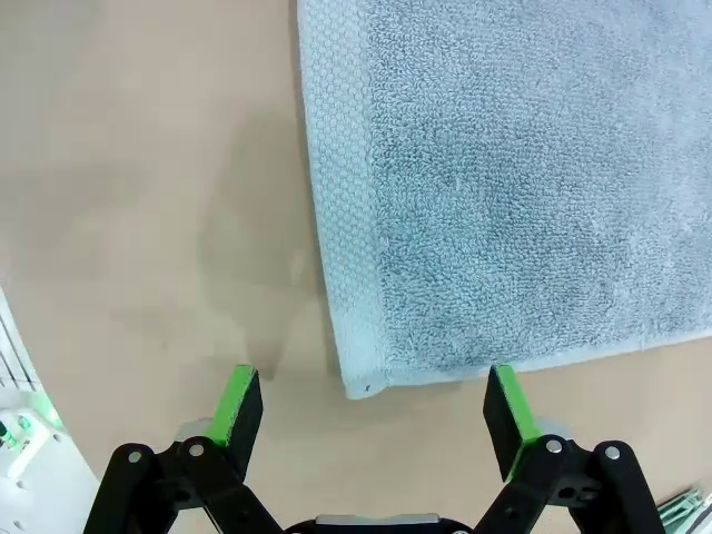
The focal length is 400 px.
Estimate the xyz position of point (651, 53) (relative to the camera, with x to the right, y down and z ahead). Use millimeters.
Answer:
(109, -83, 104)

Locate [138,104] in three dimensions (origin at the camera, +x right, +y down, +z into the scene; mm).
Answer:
(-70, -55, 106)

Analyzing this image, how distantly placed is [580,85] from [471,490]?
0.665 ft

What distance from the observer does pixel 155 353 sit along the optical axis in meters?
0.146

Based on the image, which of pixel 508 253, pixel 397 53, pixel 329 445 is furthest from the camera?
pixel 329 445

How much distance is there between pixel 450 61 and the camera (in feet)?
0.353

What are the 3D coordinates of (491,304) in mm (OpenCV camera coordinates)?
(49, 10, 144)

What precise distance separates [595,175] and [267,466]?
0.626 ft

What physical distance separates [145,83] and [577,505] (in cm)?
17.7

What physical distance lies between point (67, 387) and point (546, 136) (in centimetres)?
22.9

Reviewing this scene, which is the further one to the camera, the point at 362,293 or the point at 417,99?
the point at 362,293

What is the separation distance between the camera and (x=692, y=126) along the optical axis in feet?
0.378

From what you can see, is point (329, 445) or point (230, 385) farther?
point (329, 445)

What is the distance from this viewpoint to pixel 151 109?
0.108 meters

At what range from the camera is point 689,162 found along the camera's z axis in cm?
12.2

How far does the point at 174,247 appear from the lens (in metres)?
0.128

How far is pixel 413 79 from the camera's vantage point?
0.360 feet

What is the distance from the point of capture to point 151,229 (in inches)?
4.91

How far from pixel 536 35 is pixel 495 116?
0.106 feet

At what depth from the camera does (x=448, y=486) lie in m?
0.193

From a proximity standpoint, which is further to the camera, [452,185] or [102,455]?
[102,455]

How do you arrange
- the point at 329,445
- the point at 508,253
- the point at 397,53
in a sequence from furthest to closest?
the point at 329,445 > the point at 508,253 > the point at 397,53

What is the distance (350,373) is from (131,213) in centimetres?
10.0
